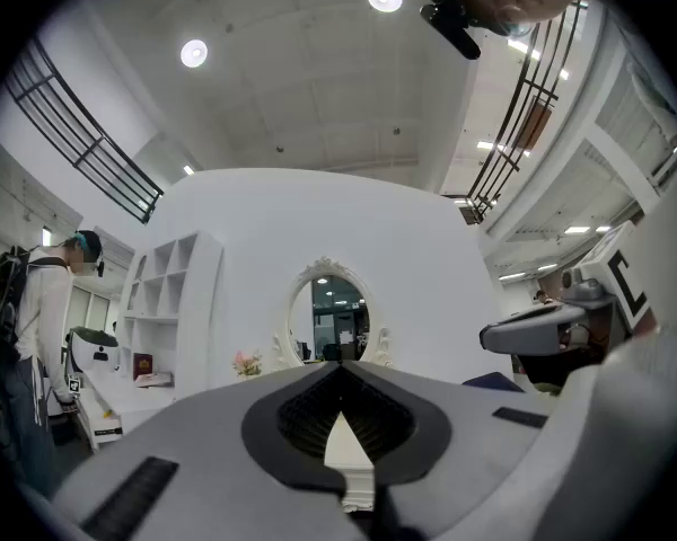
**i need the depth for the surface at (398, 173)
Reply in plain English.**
The depth is 504.5 centimeters.

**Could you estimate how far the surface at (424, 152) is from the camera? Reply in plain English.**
It's roughly 420.8 centimeters from the lens.

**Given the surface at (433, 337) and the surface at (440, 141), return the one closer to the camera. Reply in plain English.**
The surface at (433, 337) is closest.

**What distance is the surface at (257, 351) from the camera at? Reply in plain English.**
76.8 centimeters or so.

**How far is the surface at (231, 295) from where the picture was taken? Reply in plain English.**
Roughly 106.5 centimeters from the viewpoint.

